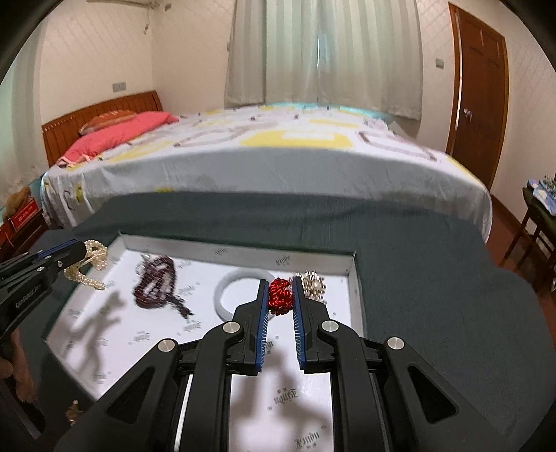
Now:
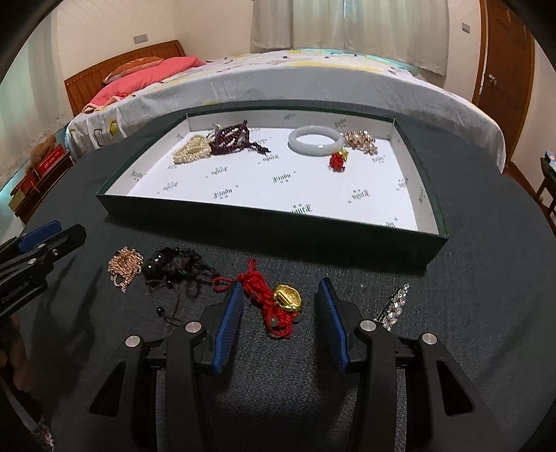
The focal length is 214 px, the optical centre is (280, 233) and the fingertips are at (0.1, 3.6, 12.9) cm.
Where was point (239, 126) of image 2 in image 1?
[166, 262]
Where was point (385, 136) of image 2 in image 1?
[342, 271]
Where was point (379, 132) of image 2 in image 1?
[334, 267]
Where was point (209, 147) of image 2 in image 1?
[134, 294]
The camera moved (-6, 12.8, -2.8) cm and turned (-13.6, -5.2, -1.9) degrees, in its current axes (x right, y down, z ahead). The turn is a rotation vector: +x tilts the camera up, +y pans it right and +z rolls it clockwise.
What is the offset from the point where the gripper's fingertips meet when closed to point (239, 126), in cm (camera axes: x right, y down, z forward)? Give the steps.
Same point in image 1: (166, 262)
Lens distortion: too large to triangulate
Estimated depth ~ 27.1 cm
Right of the camera ~ -5.8 cm
Down from the camera ~ -15.1 cm
Offset = (right, down, depth) - fingertips = (-5.8, -15.1, 27.1) - (0.1, 3.6, 12.9) = (-5.9, -18.7, 14.2) cm
Between the fingers? no
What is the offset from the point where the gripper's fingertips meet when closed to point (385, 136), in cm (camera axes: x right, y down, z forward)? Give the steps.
Same point in image 1: (342, 271)
Lens distortion: too large to triangulate
Estimated depth ~ 25.3 cm
Right of the camera ~ 14.8 cm
Down from the camera ~ -13.7 cm
Offset = (right, down, depth) - fingertips = (14.8, -13.7, 25.3) - (0.1, 3.6, 12.9) = (14.7, -17.3, 12.4) cm
Between the fingers? no
